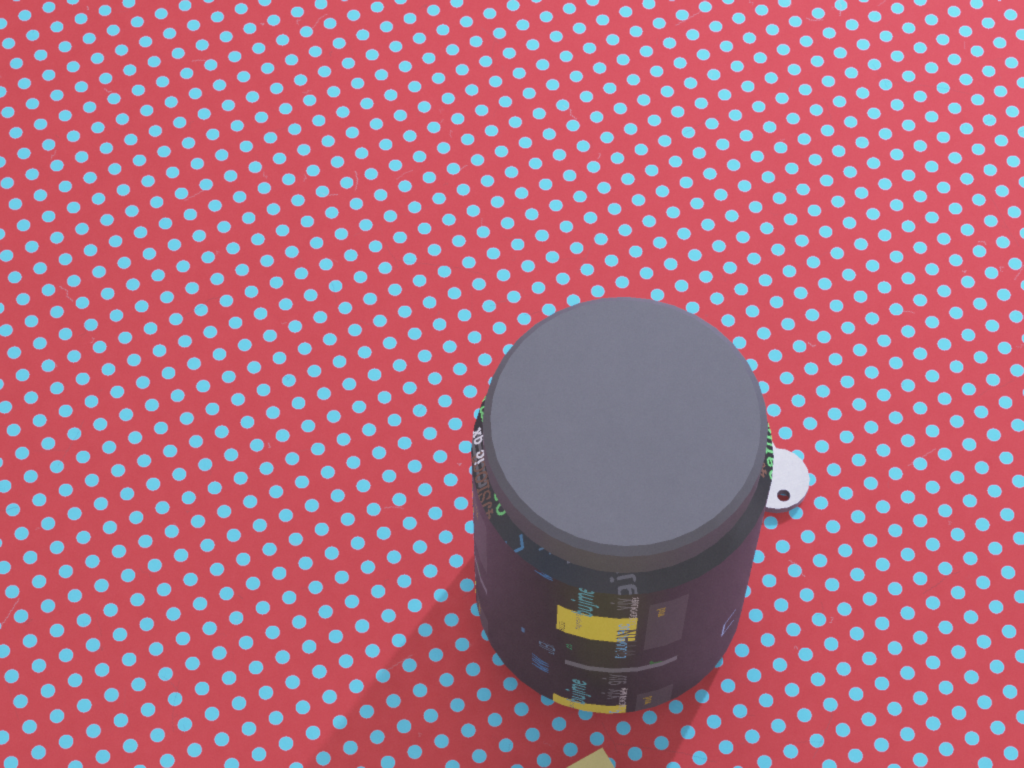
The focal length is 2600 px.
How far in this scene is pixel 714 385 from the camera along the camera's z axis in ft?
2.136

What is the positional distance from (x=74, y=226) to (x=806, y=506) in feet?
0.793

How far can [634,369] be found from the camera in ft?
2.142

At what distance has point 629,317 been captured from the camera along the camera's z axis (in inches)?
25.95

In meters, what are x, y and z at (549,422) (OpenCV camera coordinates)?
(0.009, 0.010, 0.647)

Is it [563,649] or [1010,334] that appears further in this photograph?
[1010,334]

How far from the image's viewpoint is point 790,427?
778mm

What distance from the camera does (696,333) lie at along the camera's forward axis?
657 millimetres

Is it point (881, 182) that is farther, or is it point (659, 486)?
point (881, 182)

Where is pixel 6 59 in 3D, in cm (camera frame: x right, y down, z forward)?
(-16.2, -10.4, 83.3)

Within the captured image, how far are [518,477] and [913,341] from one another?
196 millimetres

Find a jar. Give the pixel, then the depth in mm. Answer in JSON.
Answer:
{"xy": [617, 502], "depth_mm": 637}

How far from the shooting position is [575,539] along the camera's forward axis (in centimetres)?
63.4

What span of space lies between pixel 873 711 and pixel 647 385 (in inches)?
5.74

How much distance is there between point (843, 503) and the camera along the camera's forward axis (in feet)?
2.518

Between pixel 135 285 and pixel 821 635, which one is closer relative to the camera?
pixel 821 635

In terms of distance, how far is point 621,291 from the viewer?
798 mm

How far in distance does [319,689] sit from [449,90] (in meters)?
0.203
